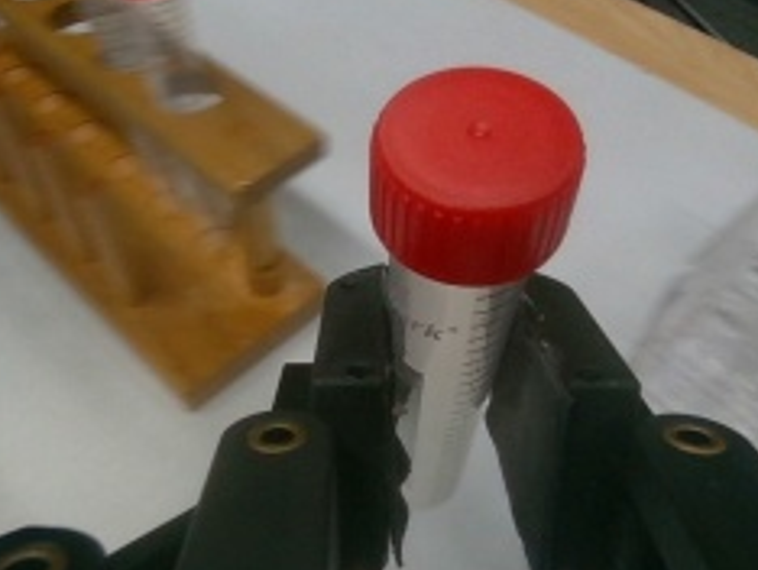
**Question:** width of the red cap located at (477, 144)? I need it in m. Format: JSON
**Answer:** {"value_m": 0.019}

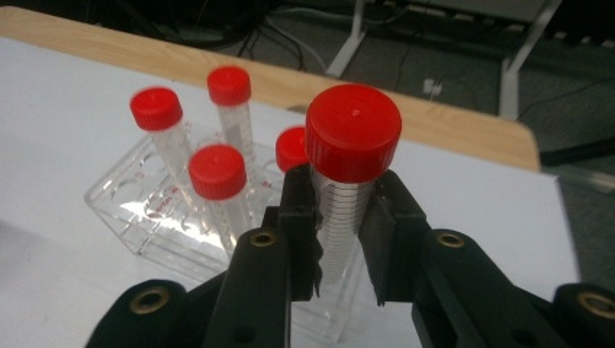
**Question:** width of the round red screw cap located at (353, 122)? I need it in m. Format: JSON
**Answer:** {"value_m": 0.019}

